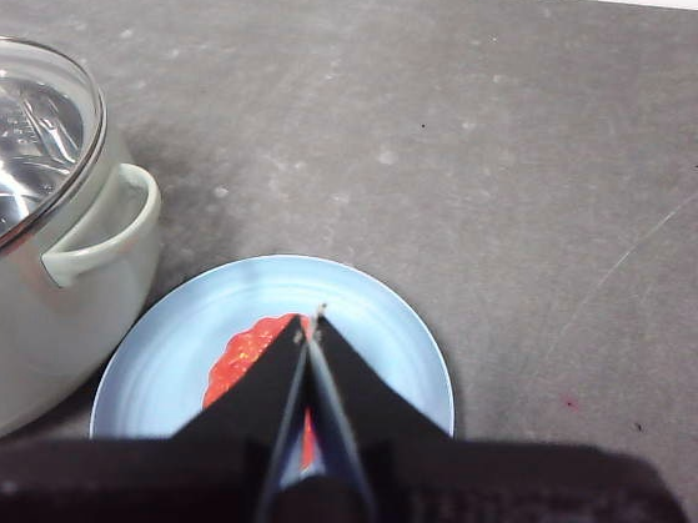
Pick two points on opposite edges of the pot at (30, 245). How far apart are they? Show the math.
True span: about 23.7 cm
Opposite edges: (29, 43), (29, 420)
Span in pixels = 420 - 43 = 377 px
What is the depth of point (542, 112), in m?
0.514
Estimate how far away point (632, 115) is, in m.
0.503
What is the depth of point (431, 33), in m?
0.625
